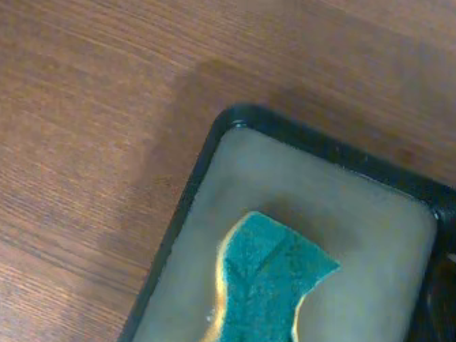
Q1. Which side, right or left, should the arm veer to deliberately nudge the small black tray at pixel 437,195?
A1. Right

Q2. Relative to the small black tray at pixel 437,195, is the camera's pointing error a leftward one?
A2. Yes

